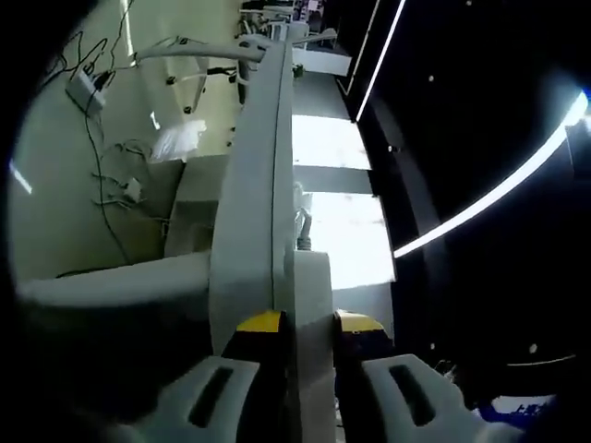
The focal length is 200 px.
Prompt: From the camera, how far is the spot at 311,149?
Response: It's 3720 mm away.

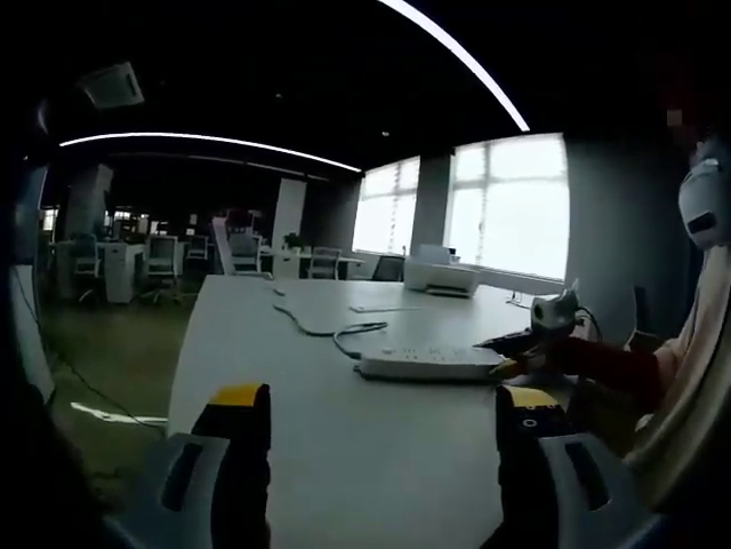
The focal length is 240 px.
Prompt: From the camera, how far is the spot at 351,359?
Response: It's 370 mm away.

